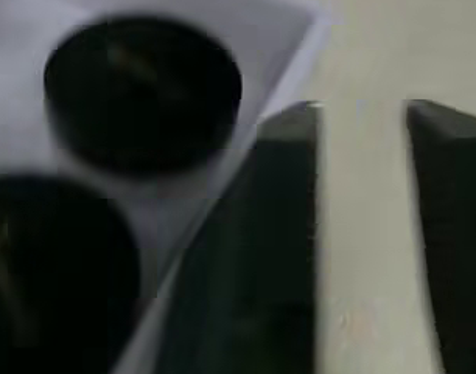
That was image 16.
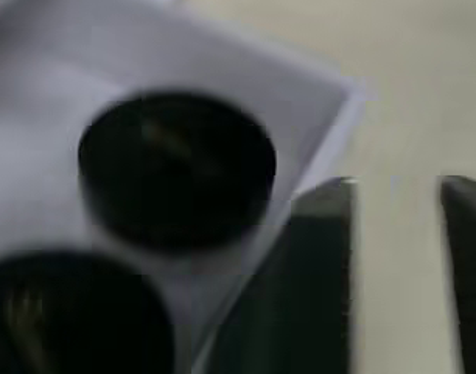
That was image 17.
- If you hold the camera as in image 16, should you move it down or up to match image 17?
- Up
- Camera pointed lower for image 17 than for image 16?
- No
